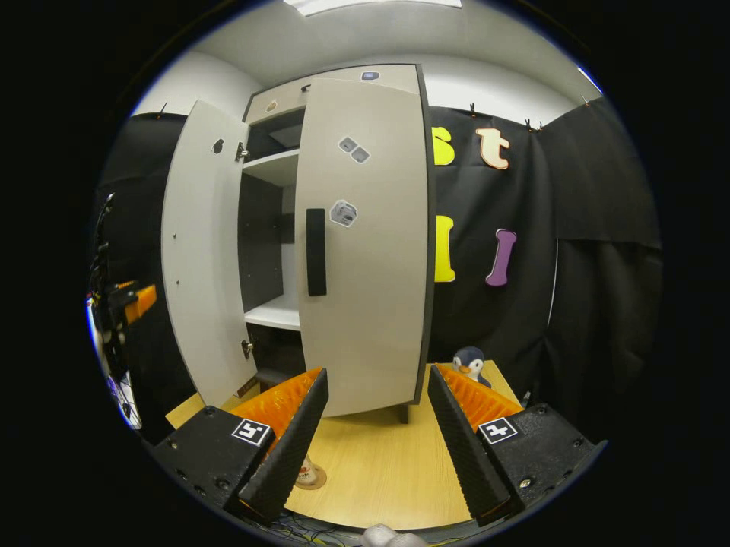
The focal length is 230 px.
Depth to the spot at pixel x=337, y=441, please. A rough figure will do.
41 centimetres
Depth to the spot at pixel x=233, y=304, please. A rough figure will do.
52 centimetres
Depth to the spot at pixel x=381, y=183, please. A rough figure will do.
38 centimetres
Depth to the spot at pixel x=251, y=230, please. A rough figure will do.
59 centimetres
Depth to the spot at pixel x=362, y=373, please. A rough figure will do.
41 centimetres
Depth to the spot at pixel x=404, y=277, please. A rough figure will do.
41 centimetres
